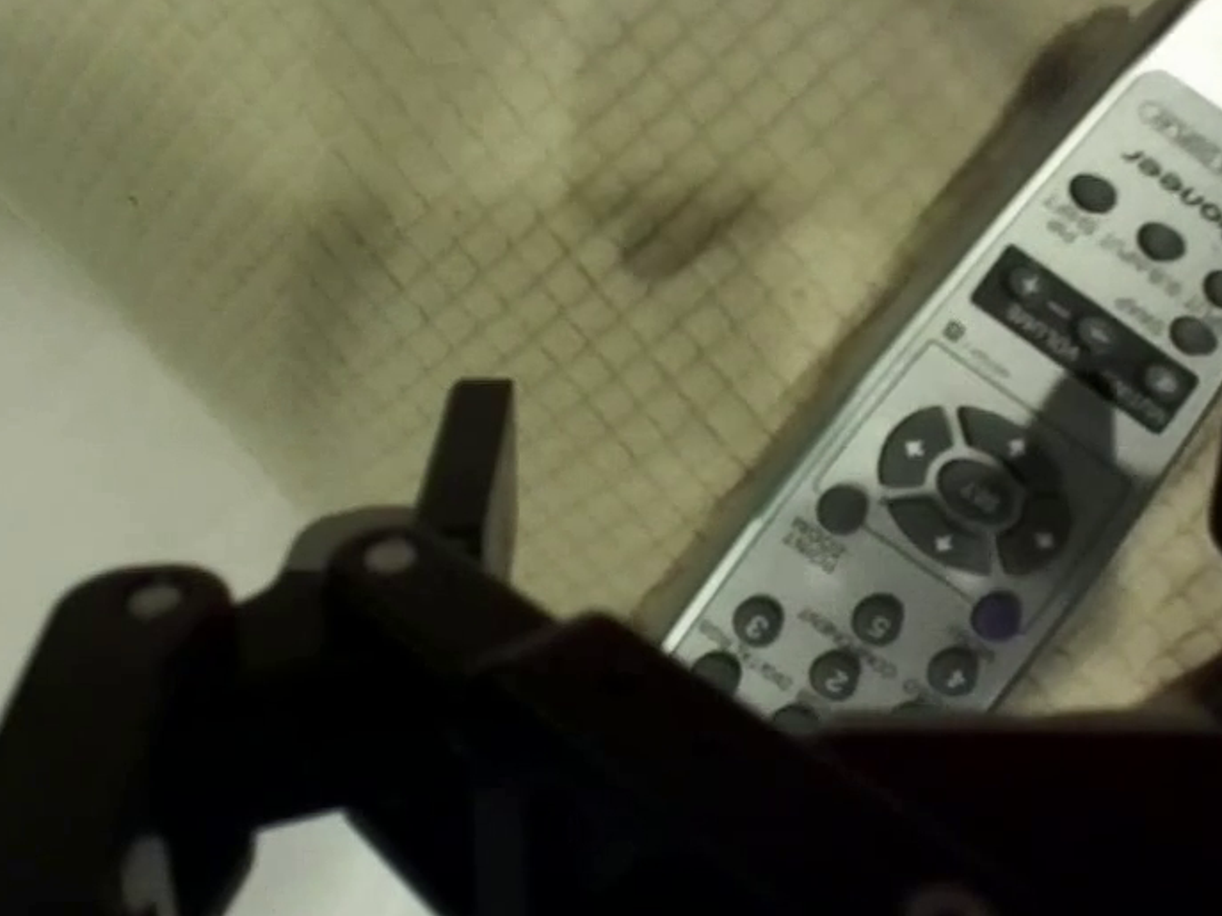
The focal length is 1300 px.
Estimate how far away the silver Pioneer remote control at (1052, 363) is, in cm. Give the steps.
Actual span ≈ 4.3 cm
Edge pixels: (941, 272), (1174, 462)
Span in pixels = √((1174 - 941)² + (462 - 272)²) = 301 px
Distance from the camera = focal length × actual span / span in pixels = 1300 × 4.3 / 301 = 18.6 cm
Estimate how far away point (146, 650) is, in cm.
10.0
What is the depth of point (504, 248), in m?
0.210
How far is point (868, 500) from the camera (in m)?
0.189
